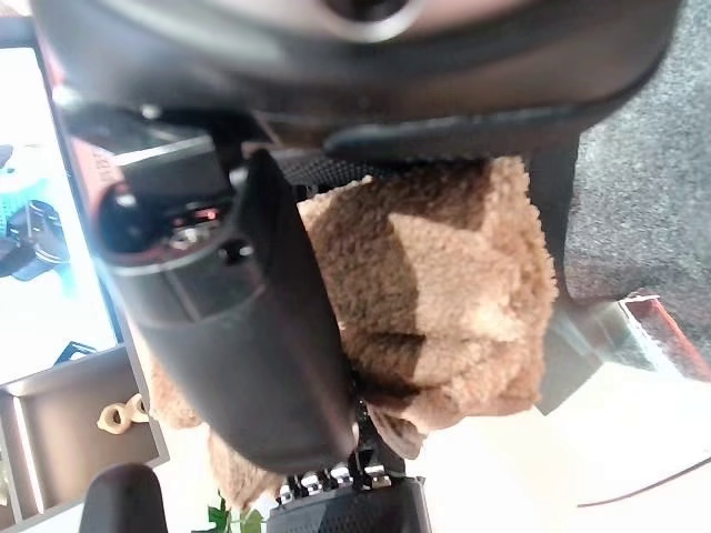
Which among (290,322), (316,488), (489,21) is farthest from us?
(316,488)

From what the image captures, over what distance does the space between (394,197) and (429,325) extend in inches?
1.31

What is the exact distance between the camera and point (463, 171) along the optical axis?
7.4 centimetres

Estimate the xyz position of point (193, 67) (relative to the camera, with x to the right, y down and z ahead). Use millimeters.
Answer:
(-22, -28, 46)

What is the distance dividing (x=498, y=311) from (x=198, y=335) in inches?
2.62

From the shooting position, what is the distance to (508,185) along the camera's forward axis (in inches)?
2.92

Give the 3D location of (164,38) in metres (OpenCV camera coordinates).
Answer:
(-0.024, -0.030, 0.043)

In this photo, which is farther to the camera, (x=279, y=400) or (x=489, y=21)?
(x=279, y=400)

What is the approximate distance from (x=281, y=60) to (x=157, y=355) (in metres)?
0.058

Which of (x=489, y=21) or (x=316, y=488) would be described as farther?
(x=316, y=488)

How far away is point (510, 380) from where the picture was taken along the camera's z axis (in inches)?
3.45

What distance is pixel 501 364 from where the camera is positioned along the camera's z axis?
85 mm

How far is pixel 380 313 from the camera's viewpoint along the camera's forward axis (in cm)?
8.9

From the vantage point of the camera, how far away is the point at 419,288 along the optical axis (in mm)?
84

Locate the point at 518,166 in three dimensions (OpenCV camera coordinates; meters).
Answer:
(0.036, -0.024, 0.074)

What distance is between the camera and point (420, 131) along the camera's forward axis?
5.5 cm

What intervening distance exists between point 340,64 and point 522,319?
71mm

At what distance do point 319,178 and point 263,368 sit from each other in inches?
1.87

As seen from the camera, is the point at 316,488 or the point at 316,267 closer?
the point at 316,267

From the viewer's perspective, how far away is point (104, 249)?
0.053 metres

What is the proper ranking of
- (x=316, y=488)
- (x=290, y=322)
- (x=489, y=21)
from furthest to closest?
(x=316, y=488) → (x=290, y=322) → (x=489, y=21)

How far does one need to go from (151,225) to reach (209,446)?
4.47 inches

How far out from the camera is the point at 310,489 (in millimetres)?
174
